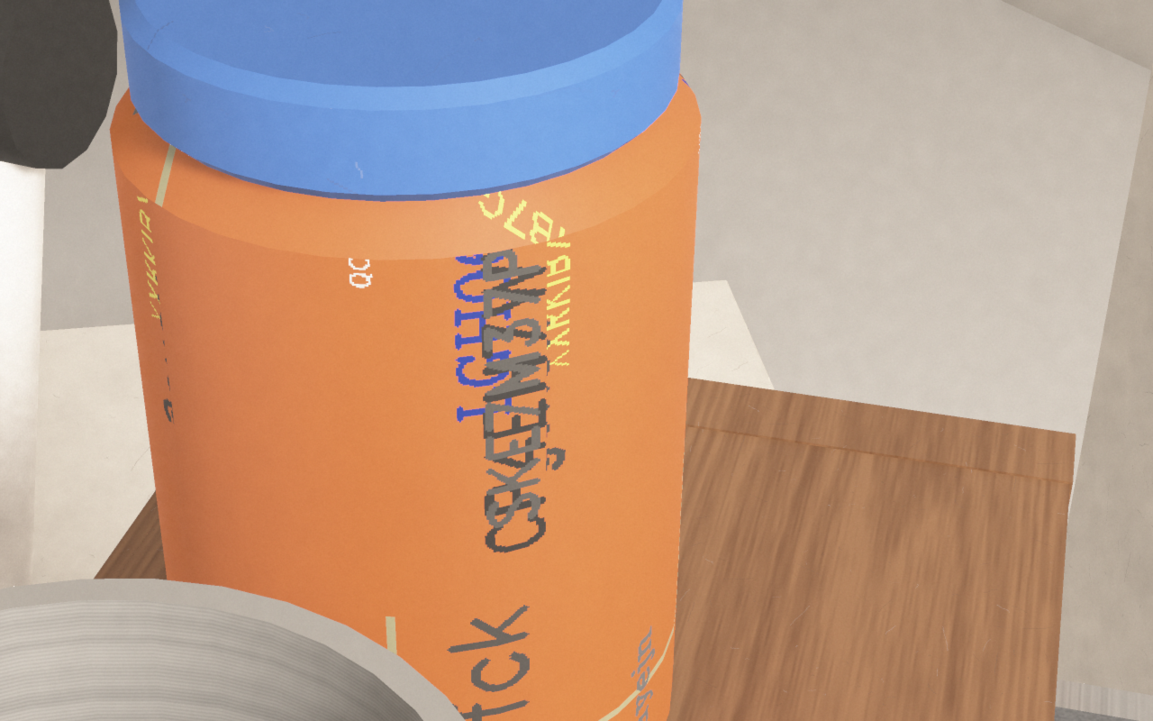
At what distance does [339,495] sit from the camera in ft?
0.844

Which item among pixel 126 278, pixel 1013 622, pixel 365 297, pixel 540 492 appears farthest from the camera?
pixel 126 278

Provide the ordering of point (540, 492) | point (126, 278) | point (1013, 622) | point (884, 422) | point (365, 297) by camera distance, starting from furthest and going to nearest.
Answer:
point (126, 278)
point (884, 422)
point (1013, 622)
point (540, 492)
point (365, 297)

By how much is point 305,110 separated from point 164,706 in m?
0.077

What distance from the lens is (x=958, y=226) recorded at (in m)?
3.196

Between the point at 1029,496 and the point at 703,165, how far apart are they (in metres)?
3.004

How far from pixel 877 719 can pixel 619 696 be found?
0.183ft

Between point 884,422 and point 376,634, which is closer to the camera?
point 376,634

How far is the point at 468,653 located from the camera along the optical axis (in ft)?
0.894

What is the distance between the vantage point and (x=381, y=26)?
9.64 inches

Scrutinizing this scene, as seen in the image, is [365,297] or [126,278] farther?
[126,278]

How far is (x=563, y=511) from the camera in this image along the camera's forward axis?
266 mm

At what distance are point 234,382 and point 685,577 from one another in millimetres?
127

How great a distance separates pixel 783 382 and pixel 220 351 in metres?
2.585

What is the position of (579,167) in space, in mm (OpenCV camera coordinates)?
(0, -24, 245)

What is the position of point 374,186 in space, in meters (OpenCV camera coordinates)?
(-0.024, -0.020, 0.235)

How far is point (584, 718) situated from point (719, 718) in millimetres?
45

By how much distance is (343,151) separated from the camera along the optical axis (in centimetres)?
23.3

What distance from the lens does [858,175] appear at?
3.337 meters

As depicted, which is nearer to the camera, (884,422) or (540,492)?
(540,492)

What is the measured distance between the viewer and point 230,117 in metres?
0.236

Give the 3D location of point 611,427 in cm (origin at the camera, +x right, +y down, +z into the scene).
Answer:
(0.5, 0.9, 26.5)

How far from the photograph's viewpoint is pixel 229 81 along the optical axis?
0.234 meters
